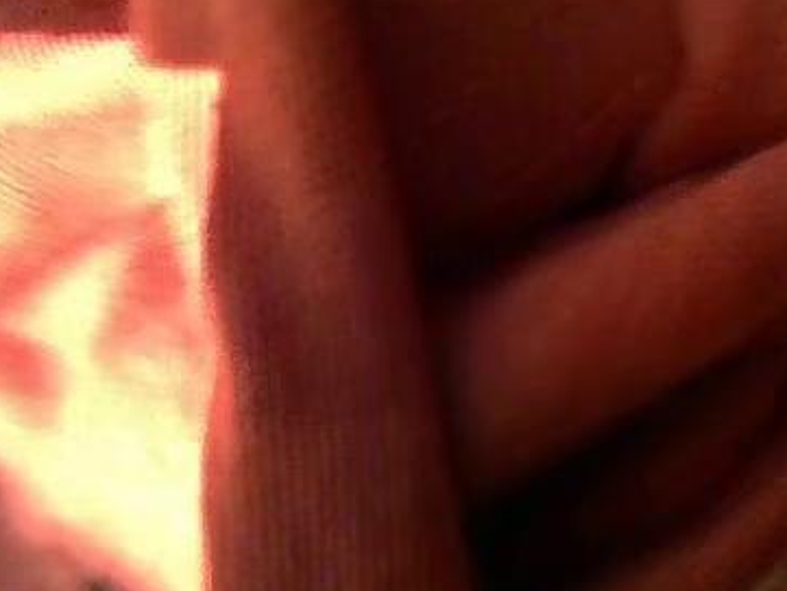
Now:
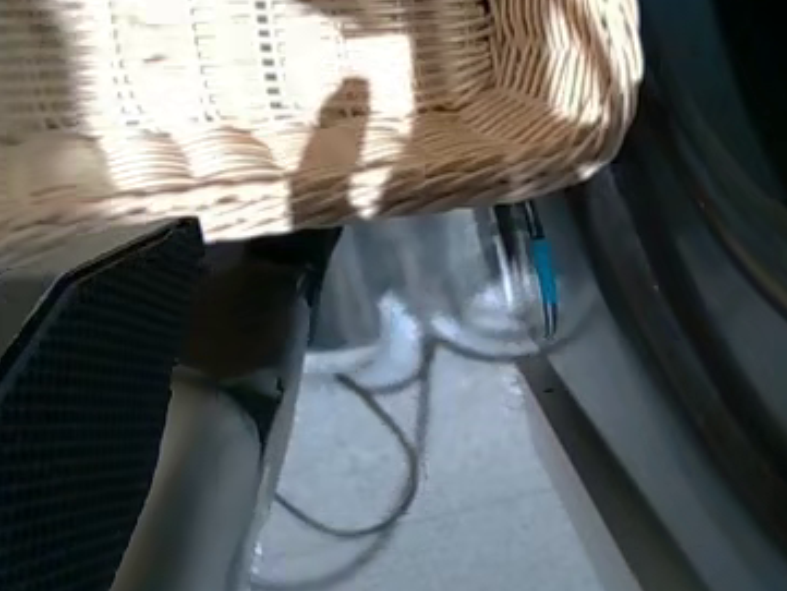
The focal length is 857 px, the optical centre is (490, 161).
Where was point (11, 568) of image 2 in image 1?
on the gripper
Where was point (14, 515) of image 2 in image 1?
on the gripper
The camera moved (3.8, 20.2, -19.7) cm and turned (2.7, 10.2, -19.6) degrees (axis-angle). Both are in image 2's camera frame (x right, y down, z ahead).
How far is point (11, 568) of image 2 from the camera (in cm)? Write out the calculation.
In image 1: it moves with the camera, so can't triangulate
Depth by eye: about 6.5 cm
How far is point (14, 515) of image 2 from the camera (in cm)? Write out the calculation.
In image 1: it moves with the camera, so can't triangulate
Depth by eye: about 6.6 cm
